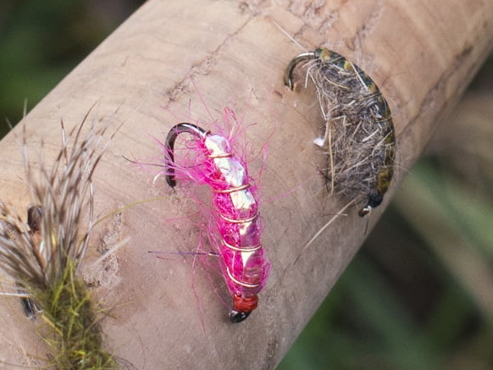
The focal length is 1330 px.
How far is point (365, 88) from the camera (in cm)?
10.0
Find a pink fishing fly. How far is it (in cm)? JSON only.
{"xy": [227, 211], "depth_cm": 9.2}
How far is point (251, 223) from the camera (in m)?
0.092
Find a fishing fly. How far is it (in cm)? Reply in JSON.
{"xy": [64, 304], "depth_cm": 8.6}
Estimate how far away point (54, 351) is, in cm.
8.6
